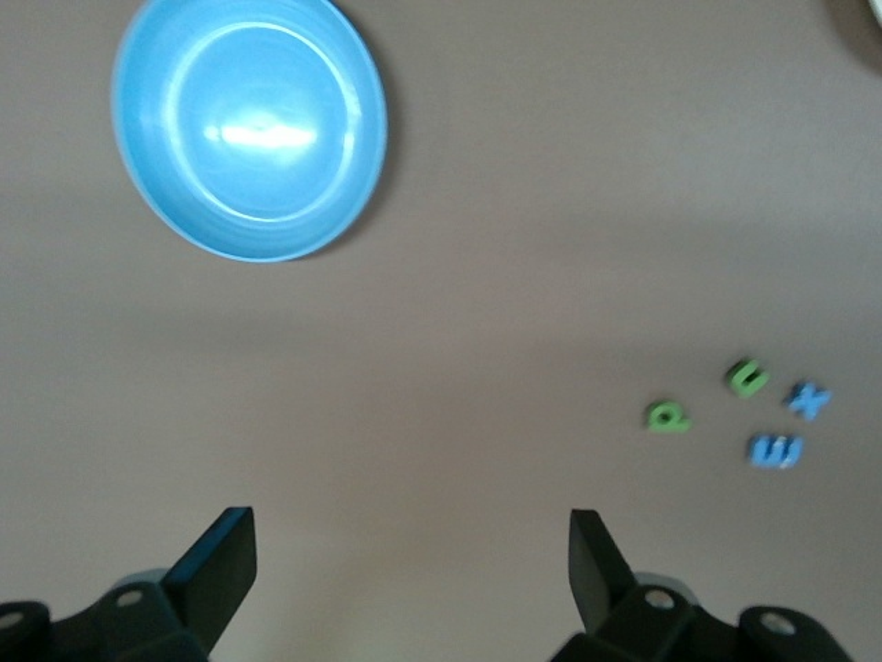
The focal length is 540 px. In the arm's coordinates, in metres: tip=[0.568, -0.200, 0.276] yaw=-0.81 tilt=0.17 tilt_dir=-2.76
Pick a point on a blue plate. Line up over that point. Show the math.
Blue plate: pixel (250, 104)
Going straight down, the gripper lands at: (454, 328)
Gap right in the picture ≈ -0.149 m
Gap up in the picture ≈ 0.175 m
Picture right, in the arm's axes = (cos(yaw), sin(yaw)) = (cos(-0.81), sin(-0.81)) = (0.689, -0.724)
Picture up, in the arm's axes = (-sin(yaw), cos(yaw)) = (0.724, 0.689)
Move = gap right * picture right + gap up * picture up = -0.149 * (0.689, -0.724) + 0.175 * (0.724, 0.689) = (0.024, 0.228) m
Target = tip + move = (0.568, -0.200) + (0.024, 0.228) = (0.592, 0.028) m
Distance to move = sqrt(0.024^2 + 0.228^2) = 0.229 m
Lined up to begin with (within 0.02 m)? 0.229 >= 0.02, so no
